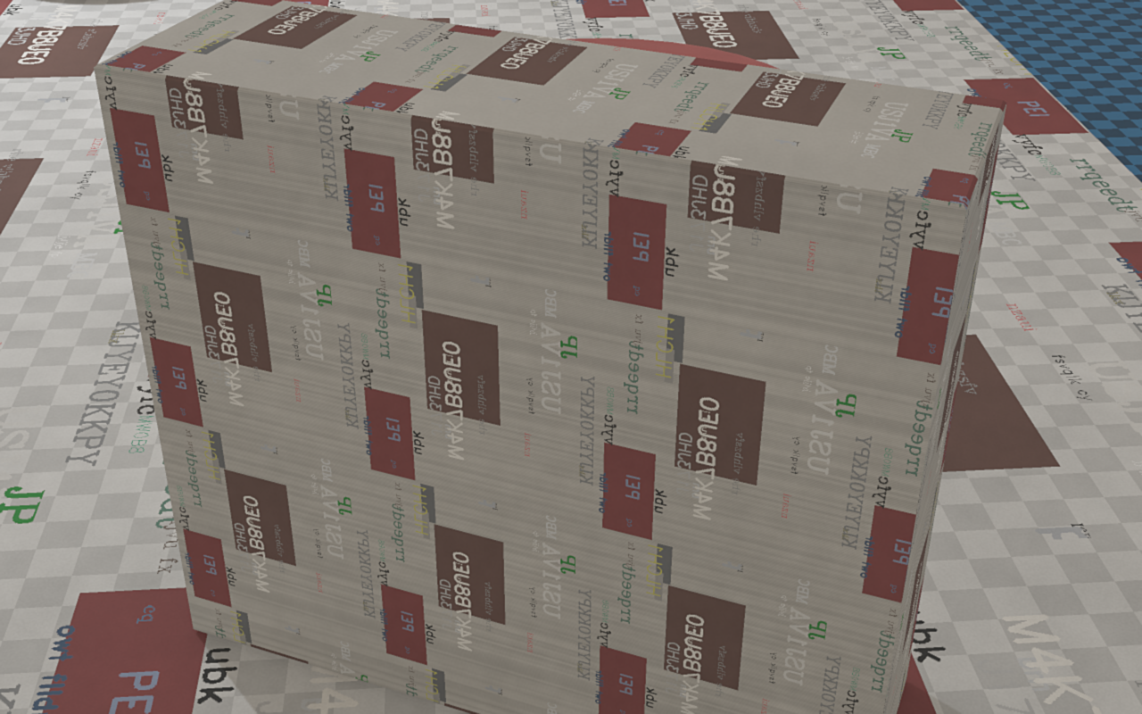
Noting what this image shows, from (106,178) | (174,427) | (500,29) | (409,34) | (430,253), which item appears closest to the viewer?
(430,253)

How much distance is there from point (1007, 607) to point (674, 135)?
0.221m

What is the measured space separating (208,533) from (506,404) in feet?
0.384

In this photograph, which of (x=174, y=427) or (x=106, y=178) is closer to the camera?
(x=174, y=427)

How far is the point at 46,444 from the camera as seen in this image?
0.519 m

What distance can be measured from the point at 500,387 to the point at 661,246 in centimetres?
6.0

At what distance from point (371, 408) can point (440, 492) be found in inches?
1.11

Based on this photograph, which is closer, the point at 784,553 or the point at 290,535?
the point at 784,553

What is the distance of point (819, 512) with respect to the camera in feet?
1.068

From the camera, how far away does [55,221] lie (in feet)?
2.215

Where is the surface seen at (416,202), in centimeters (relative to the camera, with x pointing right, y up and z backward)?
(-3.5, 3.5, -32.5)

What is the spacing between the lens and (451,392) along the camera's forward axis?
1.147 ft

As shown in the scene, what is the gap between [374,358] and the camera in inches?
13.92

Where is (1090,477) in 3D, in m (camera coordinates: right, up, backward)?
(0.184, -0.043, -0.505)

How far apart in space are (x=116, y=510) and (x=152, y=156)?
0.588 ft

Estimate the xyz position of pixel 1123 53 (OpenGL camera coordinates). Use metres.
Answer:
(1.232, 0.677, -3.179)

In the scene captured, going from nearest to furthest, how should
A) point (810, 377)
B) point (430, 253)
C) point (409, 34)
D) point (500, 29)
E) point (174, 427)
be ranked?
1. point (810, 377)
2. point (430, 253)
3. point (409, 34)
4. point (174, 427)
5. point (500, 29)

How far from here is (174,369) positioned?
0.382m

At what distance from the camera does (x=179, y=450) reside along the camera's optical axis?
1.304 feet

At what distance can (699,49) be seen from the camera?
0.836 m

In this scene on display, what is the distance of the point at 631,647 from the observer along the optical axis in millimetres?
369

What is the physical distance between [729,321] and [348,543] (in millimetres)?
138
